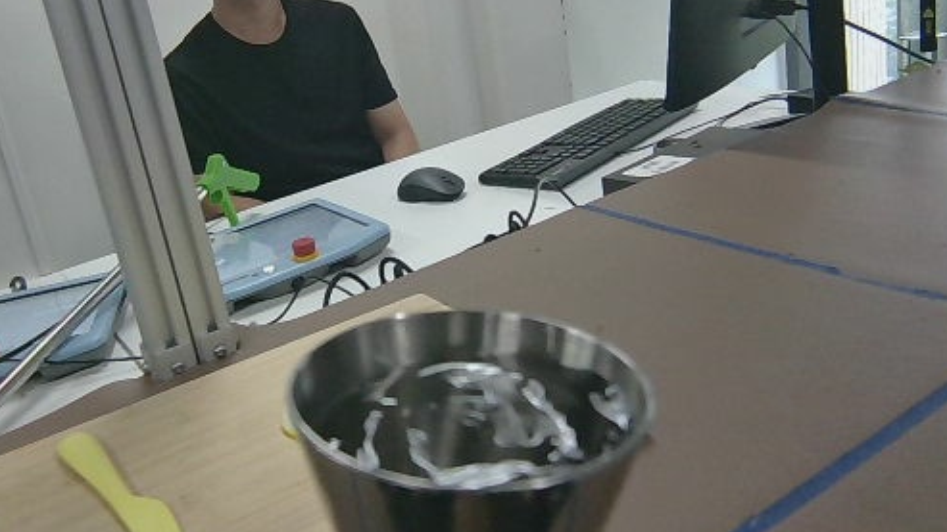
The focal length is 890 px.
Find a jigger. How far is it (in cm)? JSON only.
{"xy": [473, 438], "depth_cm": 13.8}
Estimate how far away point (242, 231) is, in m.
1.224
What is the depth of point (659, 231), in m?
0.769
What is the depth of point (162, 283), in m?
0.628
